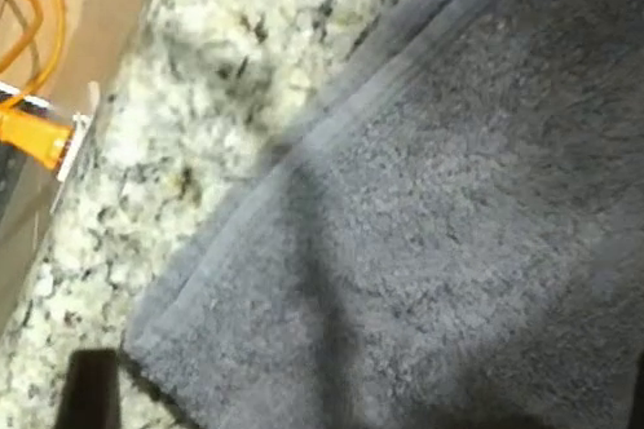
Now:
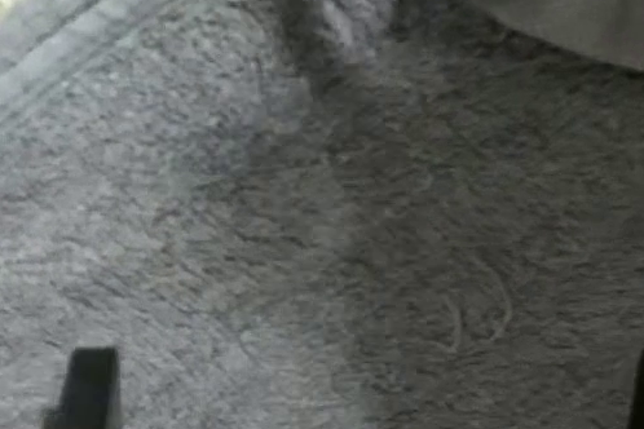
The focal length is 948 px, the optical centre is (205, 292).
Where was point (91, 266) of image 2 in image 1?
[493, 173]
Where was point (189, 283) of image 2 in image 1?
[560, 179]
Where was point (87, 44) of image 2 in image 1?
[476, 6]
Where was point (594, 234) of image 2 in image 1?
out of view
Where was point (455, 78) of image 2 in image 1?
out of view
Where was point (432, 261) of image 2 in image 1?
out of view
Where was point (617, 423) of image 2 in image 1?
out of view
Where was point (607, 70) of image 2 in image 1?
out of view
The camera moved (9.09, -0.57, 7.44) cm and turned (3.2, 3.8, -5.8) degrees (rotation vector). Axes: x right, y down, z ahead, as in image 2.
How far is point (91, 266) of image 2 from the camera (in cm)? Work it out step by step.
Match in image 1: (493, 173)
Lens distortion: small
Corrected for the turn = (493, 173) rotated by (-3.2, -3.8, 5.8) degrees = (432, 254)
Shift in x = 432 - 91 = 341 px
Pixels from centre = 432 - 205 = 227 px
Depth = (focal length * move right - pixels from centre * move ahead) / shift = (948 * 9.09 - 227 * 7.44) / 341 = (8617.32 - 1688.88) / 341 = 6928.44 / 341 = 20.3 cm
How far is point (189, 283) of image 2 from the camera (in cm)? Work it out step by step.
Match in image 1: (560, 179)
Lens distortion: small
Corrected for the turn = (560, 179) rotated by (-3.2, -3.8, 5.8) degrees = (495, 267)
Shift in x = 495 - 189 = 306 px
Pixels from centre = 495 - 205 = 290 px
Depth = (focal length * move right - pixels from centre * move ahead) / shift = (948 * 9.09 - 290 * 7.44) / 306 = (8617.32 - 2157.6) / 306 = 6459.72 / 306 = 21.1 cm
